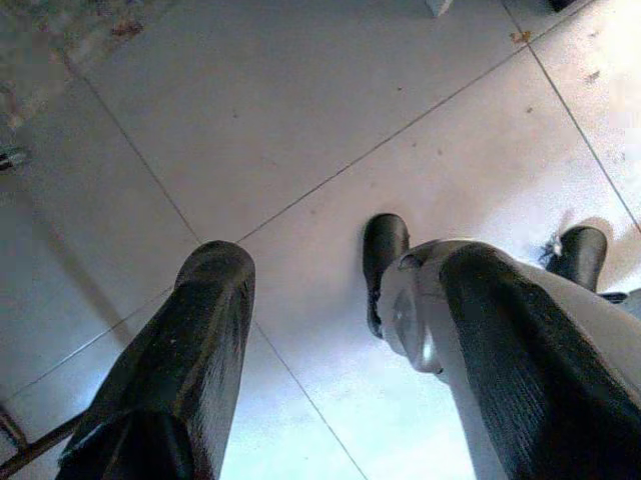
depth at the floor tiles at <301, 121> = 623 mm
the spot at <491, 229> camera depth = 612 mm
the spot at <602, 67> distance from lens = 577 mm
